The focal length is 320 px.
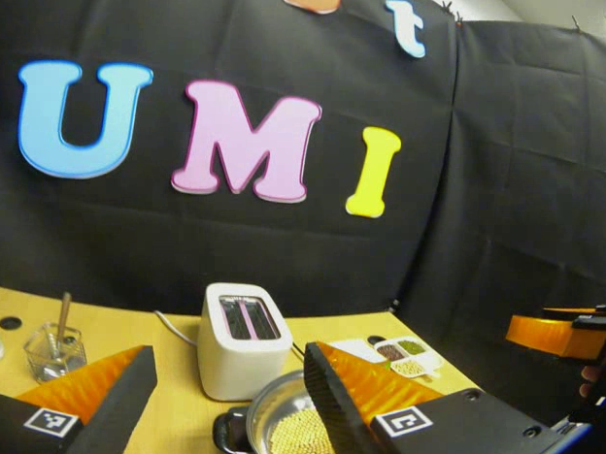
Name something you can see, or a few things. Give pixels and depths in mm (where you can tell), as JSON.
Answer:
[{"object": "pot", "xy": [293, 435]}, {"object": "toaster", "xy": [239, 327], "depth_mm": 477}, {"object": "utensil basket", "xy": [53, 349], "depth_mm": 345}]

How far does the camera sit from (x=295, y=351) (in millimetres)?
662

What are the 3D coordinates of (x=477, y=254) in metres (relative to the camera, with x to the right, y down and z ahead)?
(0.638, 0.120, 1.004)

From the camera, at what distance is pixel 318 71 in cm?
75.9

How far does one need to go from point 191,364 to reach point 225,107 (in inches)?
26.00

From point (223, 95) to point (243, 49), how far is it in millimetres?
150

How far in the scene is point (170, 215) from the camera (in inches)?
28.49

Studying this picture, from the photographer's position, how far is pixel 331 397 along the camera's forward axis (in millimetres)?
103

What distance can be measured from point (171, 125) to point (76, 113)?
0.24 meters

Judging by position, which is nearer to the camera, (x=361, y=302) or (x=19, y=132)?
(x=19, y=132)

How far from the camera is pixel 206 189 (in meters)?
0.74

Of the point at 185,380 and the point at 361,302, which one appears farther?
the point at 361,302

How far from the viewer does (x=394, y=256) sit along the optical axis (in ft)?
3.63

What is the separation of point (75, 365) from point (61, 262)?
39.7 centimetres

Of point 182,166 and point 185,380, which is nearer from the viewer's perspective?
point 185,380

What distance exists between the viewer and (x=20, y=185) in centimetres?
51.3

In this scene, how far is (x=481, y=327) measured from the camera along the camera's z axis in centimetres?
93.8

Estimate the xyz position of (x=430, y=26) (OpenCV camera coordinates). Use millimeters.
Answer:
(552, -837, 894)
